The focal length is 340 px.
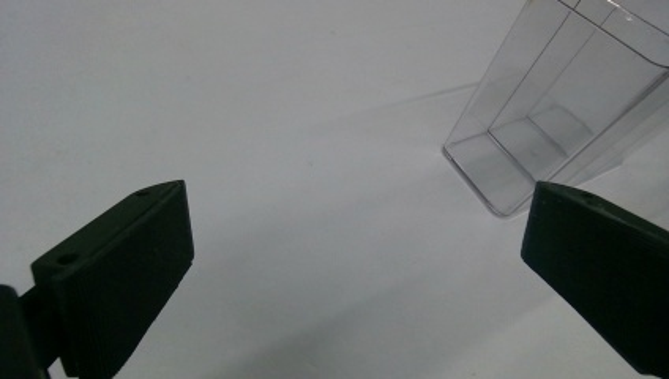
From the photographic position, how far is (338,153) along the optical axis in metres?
0.206

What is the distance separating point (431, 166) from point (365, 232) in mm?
66

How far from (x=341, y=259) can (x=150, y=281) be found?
0.105m

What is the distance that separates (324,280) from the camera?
0.161m

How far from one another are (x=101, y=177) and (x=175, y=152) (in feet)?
0.124

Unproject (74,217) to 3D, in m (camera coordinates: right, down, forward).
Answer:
(-0.123, 0.013, 0.160)

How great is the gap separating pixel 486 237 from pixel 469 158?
5.1 cm

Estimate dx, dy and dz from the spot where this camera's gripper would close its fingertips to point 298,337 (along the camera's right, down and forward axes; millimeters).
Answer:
(-25, 61, 34)

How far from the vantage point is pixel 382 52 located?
273 millimetres

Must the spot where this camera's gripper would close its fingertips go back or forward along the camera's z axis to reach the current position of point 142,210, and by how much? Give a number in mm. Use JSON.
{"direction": "back", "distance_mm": 38}

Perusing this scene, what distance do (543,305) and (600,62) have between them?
0.114 m

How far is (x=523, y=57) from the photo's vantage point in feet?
0.507

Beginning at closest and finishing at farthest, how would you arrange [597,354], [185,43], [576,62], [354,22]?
[576,62] → [597,354] → [185,43] → [354,22]

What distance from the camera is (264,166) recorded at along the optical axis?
0.634 ft

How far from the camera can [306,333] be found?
0.480 feet

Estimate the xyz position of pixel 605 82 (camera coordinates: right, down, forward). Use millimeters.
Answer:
(103, -41, 129)

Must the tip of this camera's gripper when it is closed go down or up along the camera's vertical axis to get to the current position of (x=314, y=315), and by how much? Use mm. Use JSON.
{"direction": "down", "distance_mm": 53}

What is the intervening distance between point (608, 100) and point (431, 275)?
0.104 meters

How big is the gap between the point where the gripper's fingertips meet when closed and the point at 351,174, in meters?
0.088

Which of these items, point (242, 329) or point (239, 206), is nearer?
point (242, 329)

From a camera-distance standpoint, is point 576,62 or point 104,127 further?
point 104,127

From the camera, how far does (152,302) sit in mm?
75

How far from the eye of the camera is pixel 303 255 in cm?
16.7

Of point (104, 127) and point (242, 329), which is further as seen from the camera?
point (104, 127)

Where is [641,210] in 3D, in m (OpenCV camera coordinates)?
(0.196, 0.013, 0.217)

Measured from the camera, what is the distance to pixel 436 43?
0.293 meters

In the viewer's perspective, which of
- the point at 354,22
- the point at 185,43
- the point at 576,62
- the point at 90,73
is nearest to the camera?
the point at 576,62
